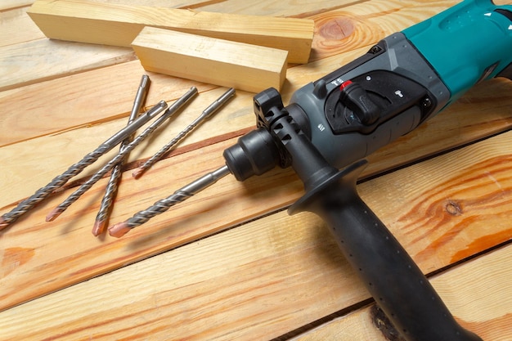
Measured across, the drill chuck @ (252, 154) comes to 4.4cm.
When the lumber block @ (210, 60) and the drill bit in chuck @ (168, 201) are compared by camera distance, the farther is the lumber block.
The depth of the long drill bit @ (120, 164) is 34.1cm.
